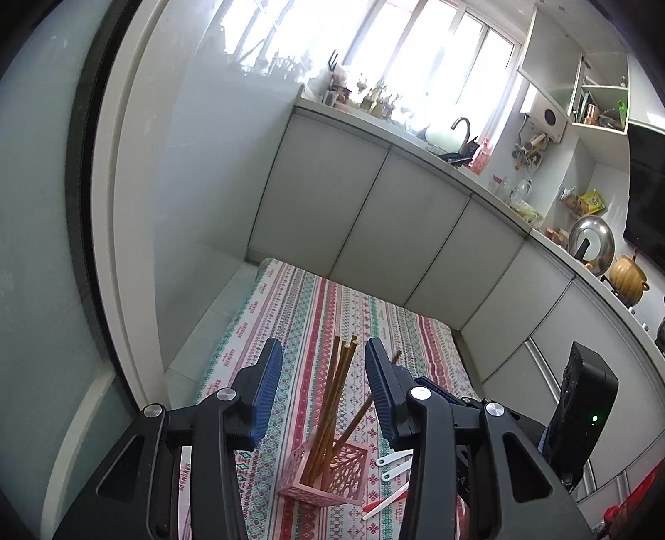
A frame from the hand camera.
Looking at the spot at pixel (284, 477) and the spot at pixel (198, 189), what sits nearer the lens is the spot at pixel (284, 477).
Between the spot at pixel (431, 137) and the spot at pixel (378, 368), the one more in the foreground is the spot at pixel (378, 368).
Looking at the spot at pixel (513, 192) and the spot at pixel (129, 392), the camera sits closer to the spot at pixel (129, 392).
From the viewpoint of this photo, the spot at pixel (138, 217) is 6.0 in away.
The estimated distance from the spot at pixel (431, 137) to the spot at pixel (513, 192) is 26.7 in.
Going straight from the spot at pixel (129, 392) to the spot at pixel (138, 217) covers 7.6 in.
